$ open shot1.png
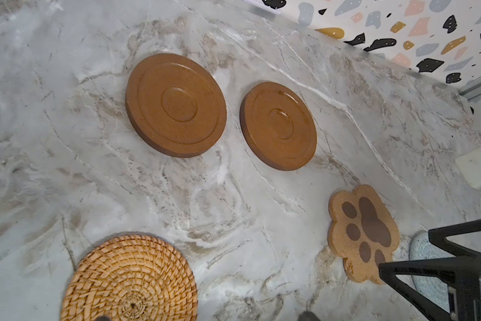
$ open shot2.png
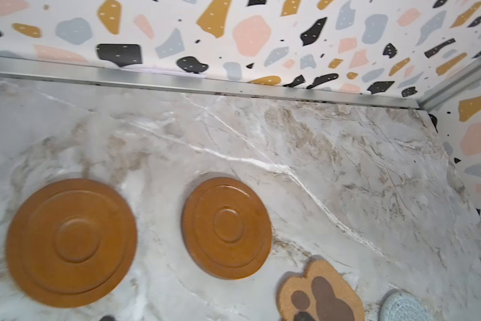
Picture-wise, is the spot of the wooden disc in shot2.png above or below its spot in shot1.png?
below
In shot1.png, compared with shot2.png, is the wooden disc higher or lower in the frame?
higher
